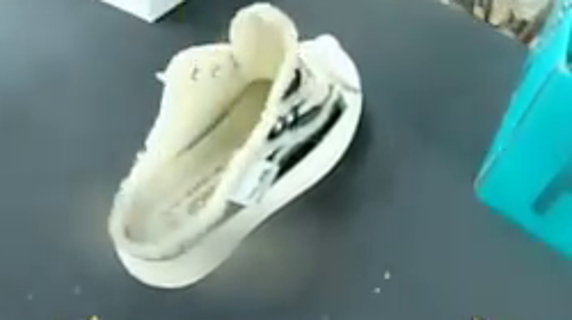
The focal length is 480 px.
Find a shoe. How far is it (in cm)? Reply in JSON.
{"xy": [234, 163], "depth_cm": 30.7}
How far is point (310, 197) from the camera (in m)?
0.386
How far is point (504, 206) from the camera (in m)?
0.391
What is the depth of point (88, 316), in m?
0.300
